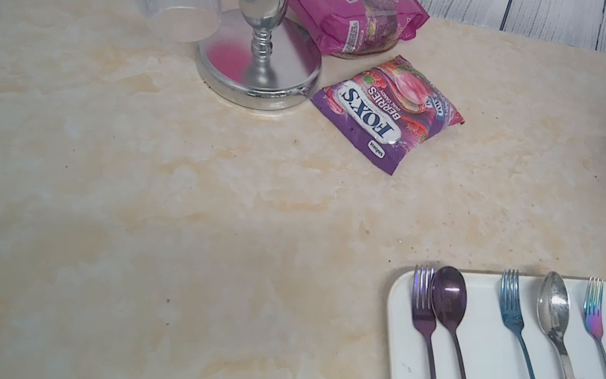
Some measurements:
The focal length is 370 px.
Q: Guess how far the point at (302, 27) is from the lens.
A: 18.3 in
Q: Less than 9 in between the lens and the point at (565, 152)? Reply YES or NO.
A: NO
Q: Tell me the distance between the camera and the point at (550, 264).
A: 14.9 in
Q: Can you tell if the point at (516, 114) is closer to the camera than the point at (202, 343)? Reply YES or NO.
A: NO
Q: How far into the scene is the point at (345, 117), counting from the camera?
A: 16.1 in
